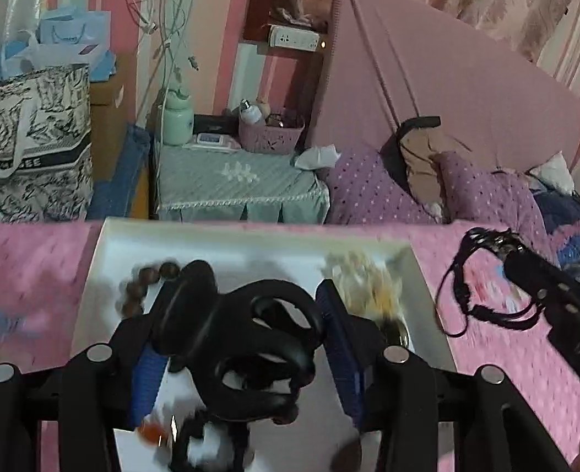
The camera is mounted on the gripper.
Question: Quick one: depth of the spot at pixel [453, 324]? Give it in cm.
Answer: 35.3

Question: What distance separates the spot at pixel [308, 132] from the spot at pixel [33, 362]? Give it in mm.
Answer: 940

